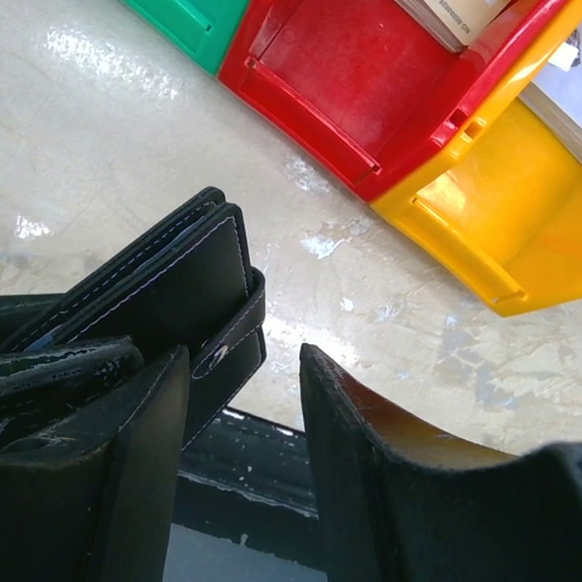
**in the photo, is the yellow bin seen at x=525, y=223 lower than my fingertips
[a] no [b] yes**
[a] no

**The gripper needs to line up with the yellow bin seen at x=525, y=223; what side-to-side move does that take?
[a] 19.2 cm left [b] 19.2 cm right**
[b] 19.2 cm right

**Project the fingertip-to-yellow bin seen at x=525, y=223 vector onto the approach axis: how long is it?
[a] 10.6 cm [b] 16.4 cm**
[b] 16.4 cm

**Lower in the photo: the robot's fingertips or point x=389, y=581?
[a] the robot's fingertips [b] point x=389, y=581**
[b] point x=389, y=581

